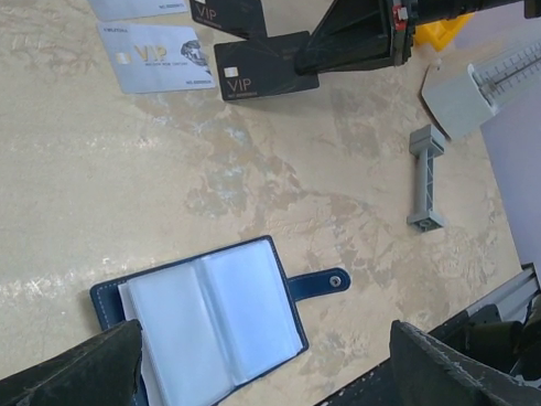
(1) Determine the axial distance between the fingertips and the black card at [264, 71]. No need to be exact. Don't use digits.
Solution: two hundred eighty-six millimetres
